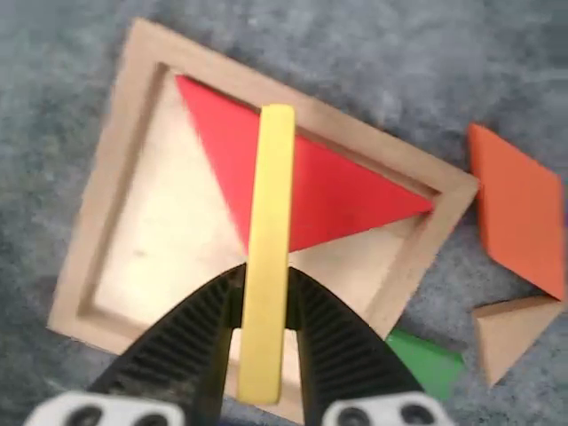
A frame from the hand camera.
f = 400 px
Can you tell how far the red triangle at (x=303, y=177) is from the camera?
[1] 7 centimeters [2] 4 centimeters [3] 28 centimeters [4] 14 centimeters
[4] 14 centimeters

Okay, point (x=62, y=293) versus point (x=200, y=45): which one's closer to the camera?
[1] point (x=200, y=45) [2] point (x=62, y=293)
[1] point (x=200, y=45)

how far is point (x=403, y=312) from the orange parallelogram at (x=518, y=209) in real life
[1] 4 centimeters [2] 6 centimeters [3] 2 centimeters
[2] 6 centimeters

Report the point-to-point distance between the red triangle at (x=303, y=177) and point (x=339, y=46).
5 centimeters

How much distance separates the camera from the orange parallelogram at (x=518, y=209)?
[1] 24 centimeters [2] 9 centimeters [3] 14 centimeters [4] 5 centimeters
[3] 14 centimeters

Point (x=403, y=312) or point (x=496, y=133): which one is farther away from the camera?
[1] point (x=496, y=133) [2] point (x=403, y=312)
[2] point (x=403, y=312)

